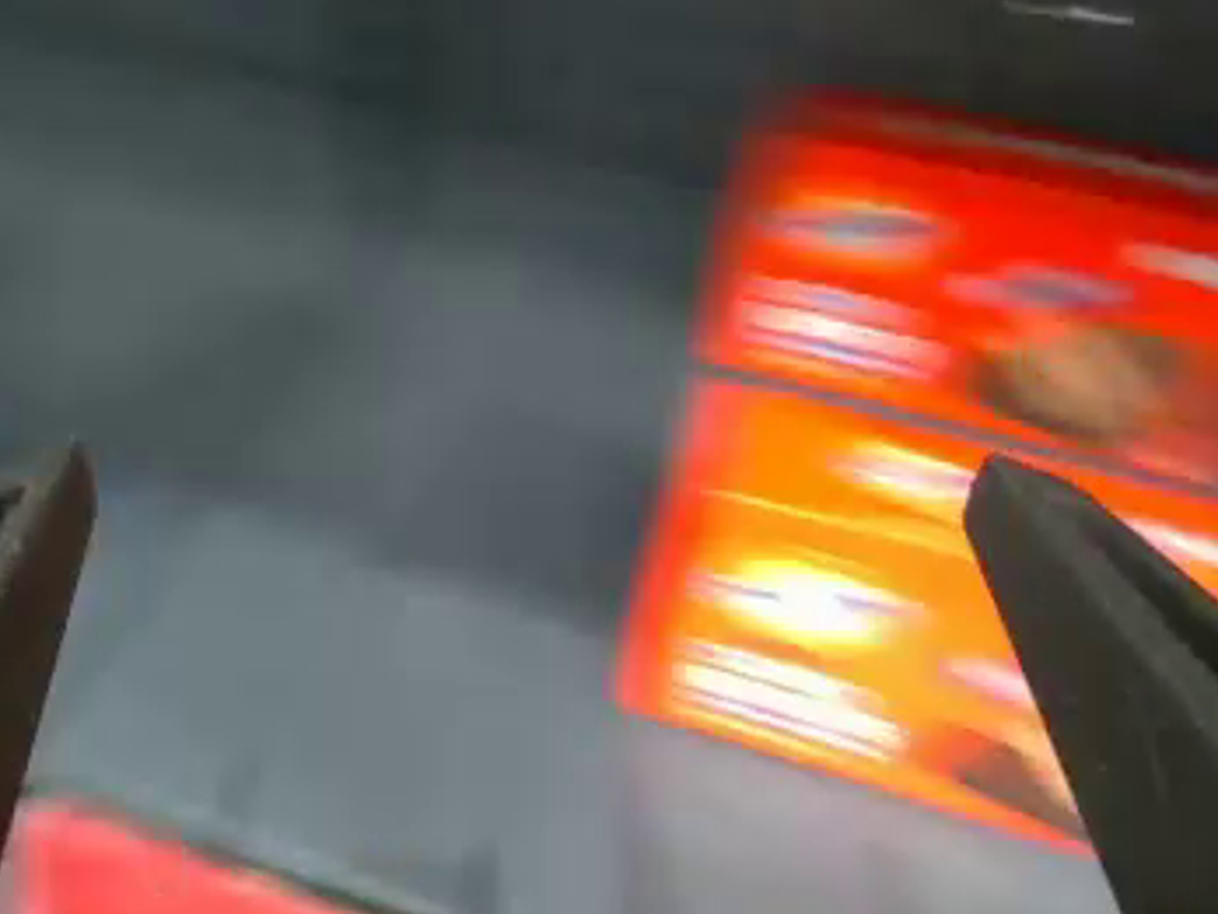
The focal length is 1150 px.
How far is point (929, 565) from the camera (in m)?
0.287
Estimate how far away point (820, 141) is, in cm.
41.0
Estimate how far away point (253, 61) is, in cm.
49.0
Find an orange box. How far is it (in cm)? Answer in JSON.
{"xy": [1079, 295], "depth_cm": 42.0}
